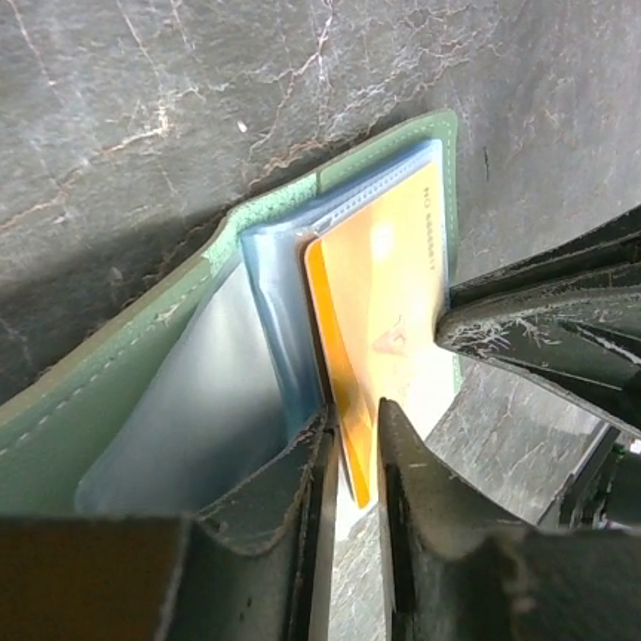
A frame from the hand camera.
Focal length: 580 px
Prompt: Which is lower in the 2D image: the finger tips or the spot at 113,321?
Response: In the 2D image, the finger tips appear lower than the spot at 113,321.

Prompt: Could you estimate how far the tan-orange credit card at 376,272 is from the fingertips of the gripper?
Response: Around 3.7 centimetres to the tan-orange credit card at 376,272.

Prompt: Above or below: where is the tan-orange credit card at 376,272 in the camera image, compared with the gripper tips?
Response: The tan-orange credit card at 376,272 appears above the gripper tips in the camera image.

